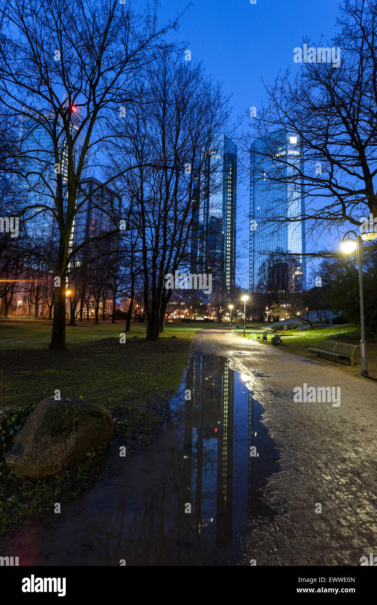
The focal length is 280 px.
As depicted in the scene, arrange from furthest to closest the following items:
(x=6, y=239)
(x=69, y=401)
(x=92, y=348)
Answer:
(x=92, y=348) → (x=6, y=239) → (x=69, y=401)

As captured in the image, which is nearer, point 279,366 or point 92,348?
point 279,366

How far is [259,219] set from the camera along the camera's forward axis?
14164 millimetres

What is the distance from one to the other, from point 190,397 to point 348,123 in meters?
13.4

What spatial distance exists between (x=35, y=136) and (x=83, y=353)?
32.5 ft

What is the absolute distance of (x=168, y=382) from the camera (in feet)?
26.5

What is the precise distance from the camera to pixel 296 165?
45.9ft

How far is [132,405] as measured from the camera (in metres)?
5.82

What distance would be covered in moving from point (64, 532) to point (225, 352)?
13.9 meters

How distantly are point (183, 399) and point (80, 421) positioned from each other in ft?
10.0

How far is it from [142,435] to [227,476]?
163 cm

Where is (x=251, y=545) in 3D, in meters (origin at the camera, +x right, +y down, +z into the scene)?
(0.51, 1.97, 2.30)

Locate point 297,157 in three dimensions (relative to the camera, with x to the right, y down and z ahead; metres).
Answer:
(5.04, -6.68, 13.09)

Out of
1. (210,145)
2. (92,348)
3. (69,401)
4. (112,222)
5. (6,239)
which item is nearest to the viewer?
(69,401)

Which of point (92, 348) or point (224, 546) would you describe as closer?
point (224, 546)

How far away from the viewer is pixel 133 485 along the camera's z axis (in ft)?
10.2

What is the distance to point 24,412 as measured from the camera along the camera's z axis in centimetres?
441

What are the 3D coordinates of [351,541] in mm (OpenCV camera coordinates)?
(1376, 2014, 2395)

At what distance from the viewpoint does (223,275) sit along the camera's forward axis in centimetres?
1862

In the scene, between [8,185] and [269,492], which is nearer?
[269,492]

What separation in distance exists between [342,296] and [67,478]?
935 inches

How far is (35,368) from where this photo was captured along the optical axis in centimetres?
953

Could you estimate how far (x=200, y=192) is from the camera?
18.5 meters
